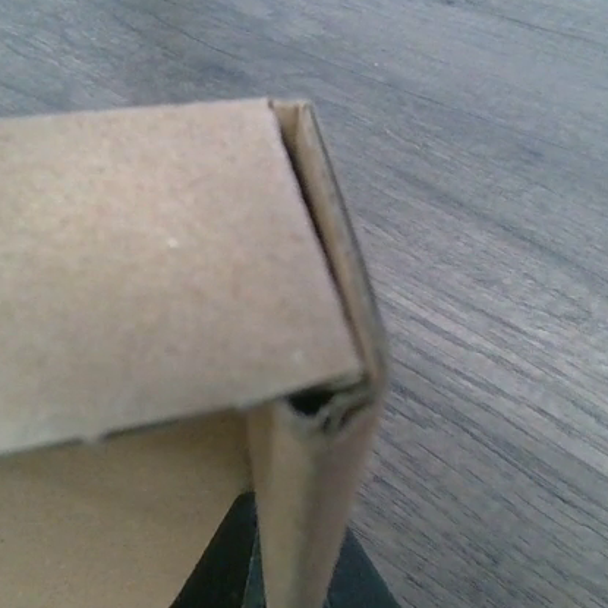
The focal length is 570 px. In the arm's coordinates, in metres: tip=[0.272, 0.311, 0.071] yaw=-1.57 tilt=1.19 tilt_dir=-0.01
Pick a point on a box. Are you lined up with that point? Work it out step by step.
Box: at (94, 324)
Where the gripper would land, going straight down: (282, 530)
Offset right in the picture ≈ -0.017 m
Offset up in the picture ≈ -0.008 m (measured in the arm's xy plane; from this camera angle, the point appears above the landing spot)
Picture right, in the arm's axes = (cos(yaw), sin(yaw)) = (cos(-1.57), sin(-1.57)) = (0.001, -1.000)
Picture up, in the arm's axes = (-sin(yaw), cos(yaw)) = (1.000, 0.001)
Move = offset right × picture right + offset up × picture up = -0.017 × (0.001, -1.000) + (-0.008) × (1.000, 0.001) = (-0.008, 0.017) m
New position = tip + move = (0.272, 0.311) + (-0.008, 0.017) = (0.264, 0.328) m
Distance to move = √((-0.008)² + 0.017²) = 0.019 m
Lined up (within 0.02 m)? 0.019 < 0.02, so yes
